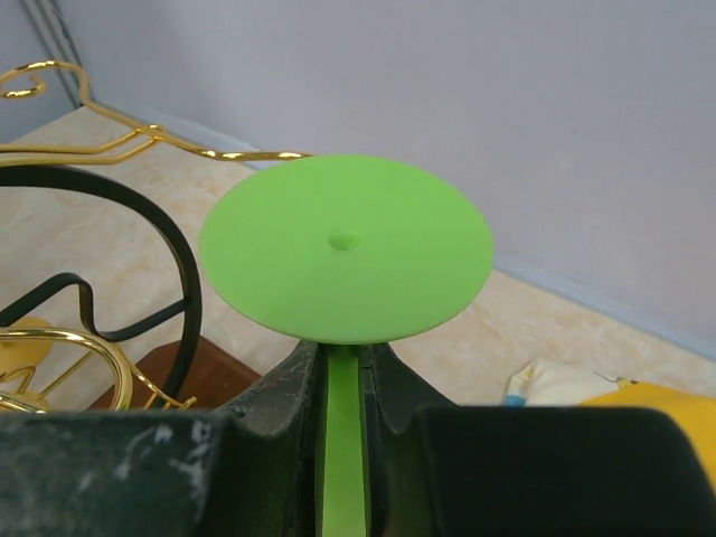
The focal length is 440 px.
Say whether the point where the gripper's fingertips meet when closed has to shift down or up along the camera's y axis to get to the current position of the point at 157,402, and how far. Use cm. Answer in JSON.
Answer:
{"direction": "down", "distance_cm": 8.4}

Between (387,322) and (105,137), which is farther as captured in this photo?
(105,137)

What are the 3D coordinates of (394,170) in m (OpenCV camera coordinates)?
(0.011, -0.031, 0.134)

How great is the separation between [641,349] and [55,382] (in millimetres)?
557

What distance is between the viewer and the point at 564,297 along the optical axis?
19.01 inches

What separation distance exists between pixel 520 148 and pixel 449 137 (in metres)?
0.075

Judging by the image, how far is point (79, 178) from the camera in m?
0.207

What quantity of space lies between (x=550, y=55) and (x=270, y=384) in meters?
0.380

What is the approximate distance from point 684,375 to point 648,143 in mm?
225

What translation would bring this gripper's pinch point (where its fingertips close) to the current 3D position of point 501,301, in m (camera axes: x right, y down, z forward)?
(0.159, 0.012, 0.323)

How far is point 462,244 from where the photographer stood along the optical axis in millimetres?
113

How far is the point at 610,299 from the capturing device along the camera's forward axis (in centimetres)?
47.2

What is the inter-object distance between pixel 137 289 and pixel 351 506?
0.441 m

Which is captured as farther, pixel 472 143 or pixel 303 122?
pixel 303 122

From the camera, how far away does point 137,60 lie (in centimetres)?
65.7

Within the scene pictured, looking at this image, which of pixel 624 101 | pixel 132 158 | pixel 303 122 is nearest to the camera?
pixel 624 101

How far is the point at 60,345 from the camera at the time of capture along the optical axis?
429 millimetres

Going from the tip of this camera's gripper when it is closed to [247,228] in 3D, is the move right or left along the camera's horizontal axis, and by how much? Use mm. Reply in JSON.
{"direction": "left", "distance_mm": 25}

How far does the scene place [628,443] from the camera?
0.032 meters

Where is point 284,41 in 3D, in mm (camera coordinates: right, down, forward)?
(-84, -263, 497)

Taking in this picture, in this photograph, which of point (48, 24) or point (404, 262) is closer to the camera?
point (404, 262)

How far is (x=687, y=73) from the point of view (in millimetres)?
319

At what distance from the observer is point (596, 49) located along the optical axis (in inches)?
13.37

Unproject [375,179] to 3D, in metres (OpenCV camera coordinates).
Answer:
(0.005, -0.028, 0.131)

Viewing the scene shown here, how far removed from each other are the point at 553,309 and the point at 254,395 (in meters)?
0.442

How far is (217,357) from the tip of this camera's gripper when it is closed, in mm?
294

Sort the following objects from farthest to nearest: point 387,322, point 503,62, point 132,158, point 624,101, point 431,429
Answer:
point 132,158
point 503,62
point 624,101
point 387,322
point 431,429
